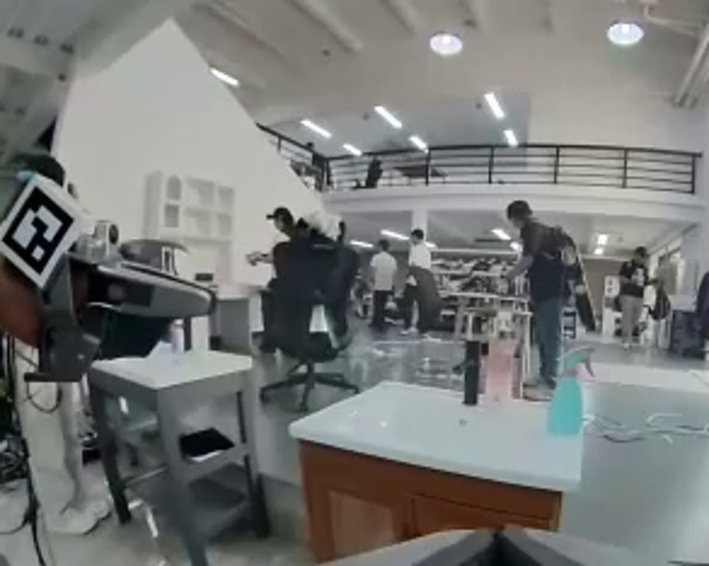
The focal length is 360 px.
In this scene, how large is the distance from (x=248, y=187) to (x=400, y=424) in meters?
5.21

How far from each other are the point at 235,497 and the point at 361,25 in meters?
9.31

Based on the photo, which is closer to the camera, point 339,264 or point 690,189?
point 339,264

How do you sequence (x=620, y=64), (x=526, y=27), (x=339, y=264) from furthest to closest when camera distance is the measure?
(x=526, y=27), (x=620, y=64), (x=339, y=264)

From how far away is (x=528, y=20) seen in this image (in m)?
6.51

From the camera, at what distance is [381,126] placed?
29.981ft

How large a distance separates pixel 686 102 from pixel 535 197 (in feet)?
12.50

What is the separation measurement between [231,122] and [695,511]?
20.218ft

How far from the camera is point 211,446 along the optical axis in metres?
1.54

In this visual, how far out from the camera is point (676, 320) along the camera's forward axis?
482.2 centimetres

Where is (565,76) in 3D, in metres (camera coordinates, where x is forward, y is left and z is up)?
(6.479, -3.974, 4.560)

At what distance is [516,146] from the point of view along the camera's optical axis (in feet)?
23.08

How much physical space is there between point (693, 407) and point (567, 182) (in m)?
5.70

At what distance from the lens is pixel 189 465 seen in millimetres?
1365

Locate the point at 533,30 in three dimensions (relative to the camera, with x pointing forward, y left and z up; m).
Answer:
(6.753, -3.357, 5.704)

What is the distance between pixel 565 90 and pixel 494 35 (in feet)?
6.78

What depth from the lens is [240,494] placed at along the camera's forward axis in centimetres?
164.0

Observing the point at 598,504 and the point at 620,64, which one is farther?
the point at 620,64

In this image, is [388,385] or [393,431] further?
[388,385]

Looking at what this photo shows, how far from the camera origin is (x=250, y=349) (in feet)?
16.33

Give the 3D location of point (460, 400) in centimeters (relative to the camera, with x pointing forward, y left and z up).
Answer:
(98.5, -29.2, -33.6)

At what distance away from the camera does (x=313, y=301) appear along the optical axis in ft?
8.03

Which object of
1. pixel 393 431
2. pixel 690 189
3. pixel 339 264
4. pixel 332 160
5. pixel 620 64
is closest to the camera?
pixel 393 431
